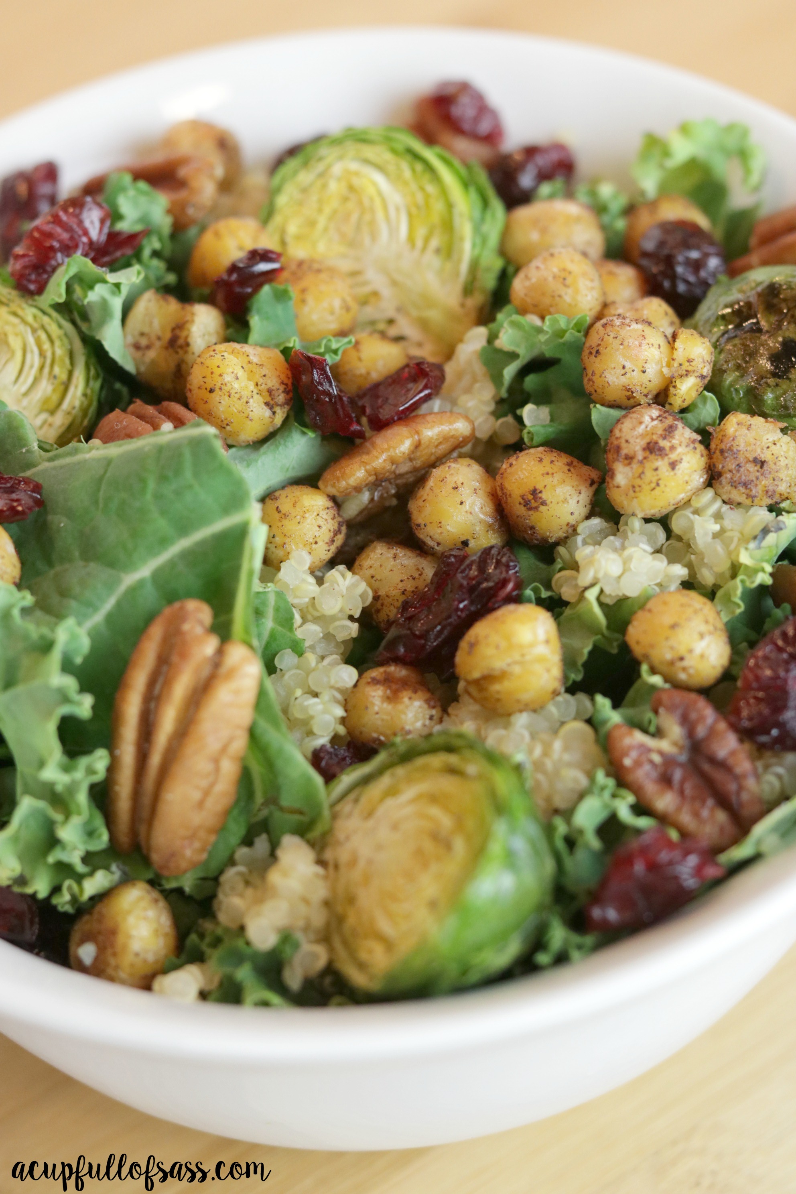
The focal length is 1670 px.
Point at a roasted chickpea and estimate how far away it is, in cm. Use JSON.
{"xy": [169, 339], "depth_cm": 22.2}
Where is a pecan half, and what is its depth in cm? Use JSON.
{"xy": [178, 737], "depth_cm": 17.4}
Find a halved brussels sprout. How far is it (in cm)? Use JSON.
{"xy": [433, 868], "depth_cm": 16.4}
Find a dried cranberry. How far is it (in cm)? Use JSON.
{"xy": [650, 880], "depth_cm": 16.6}
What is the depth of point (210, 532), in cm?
18.3
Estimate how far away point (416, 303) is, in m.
0.244
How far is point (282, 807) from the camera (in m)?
0.182
